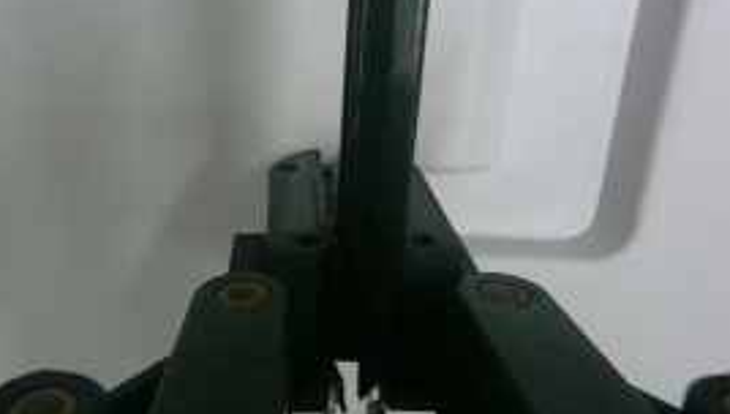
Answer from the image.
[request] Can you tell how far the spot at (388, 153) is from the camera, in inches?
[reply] 3.0
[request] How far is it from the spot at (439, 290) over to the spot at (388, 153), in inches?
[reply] 0.8
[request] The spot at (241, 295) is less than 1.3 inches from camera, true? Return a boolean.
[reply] False
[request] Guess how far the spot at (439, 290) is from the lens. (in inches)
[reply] 3.3
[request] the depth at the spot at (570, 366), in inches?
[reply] 2.6
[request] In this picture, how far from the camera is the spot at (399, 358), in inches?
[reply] 3.3
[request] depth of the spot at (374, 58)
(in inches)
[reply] 2.8
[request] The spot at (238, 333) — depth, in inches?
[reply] 2.6
